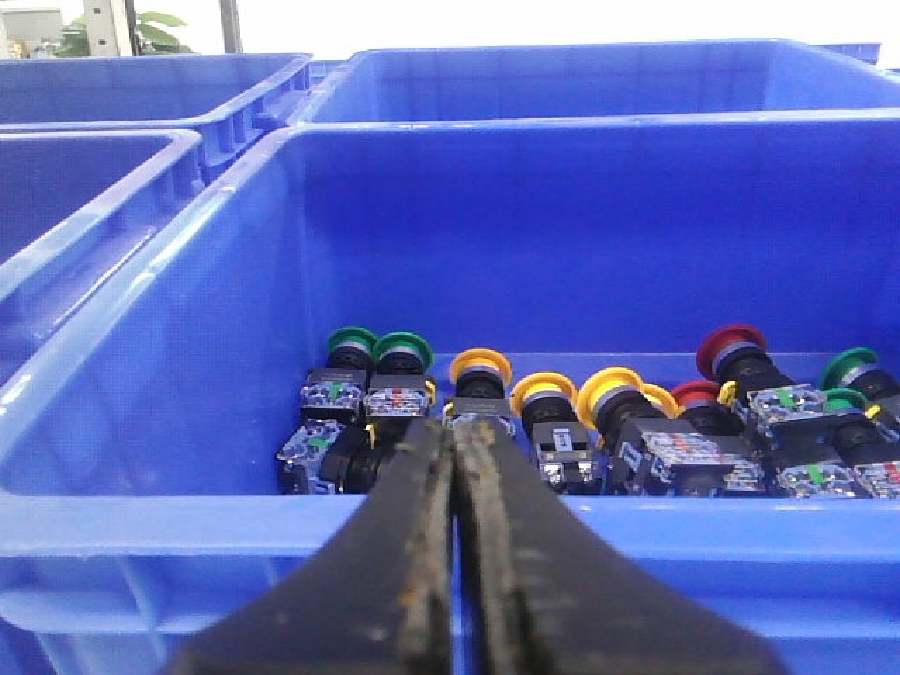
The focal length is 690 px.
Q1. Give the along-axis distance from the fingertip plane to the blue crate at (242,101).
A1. 41.9 centimetres

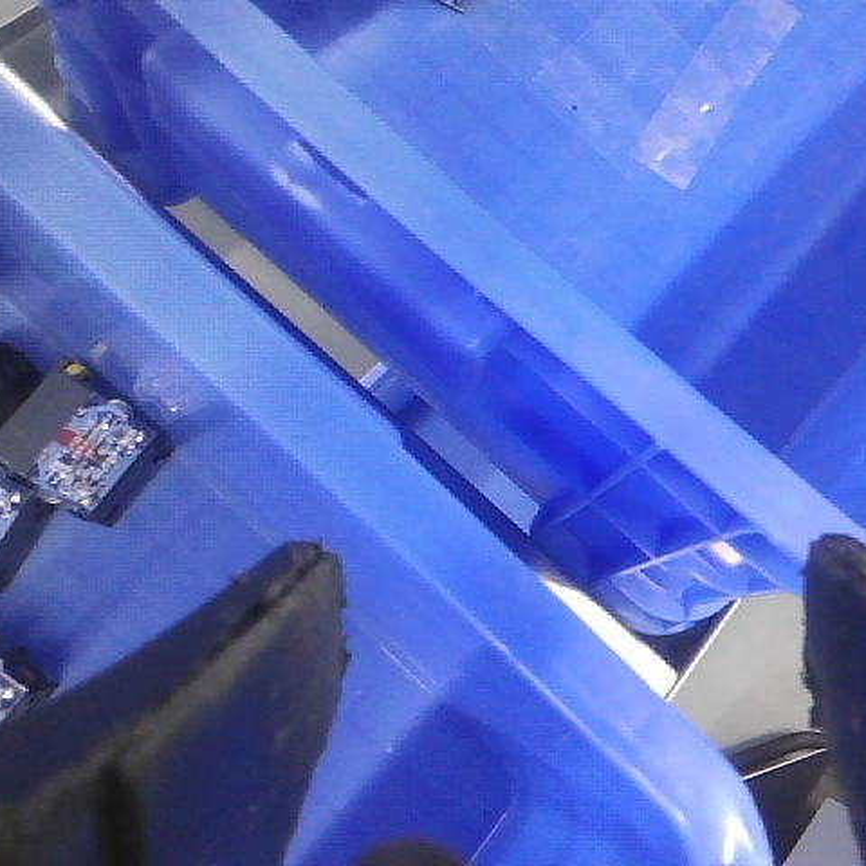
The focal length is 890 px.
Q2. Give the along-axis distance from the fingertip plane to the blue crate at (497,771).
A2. 13.2 centimetres

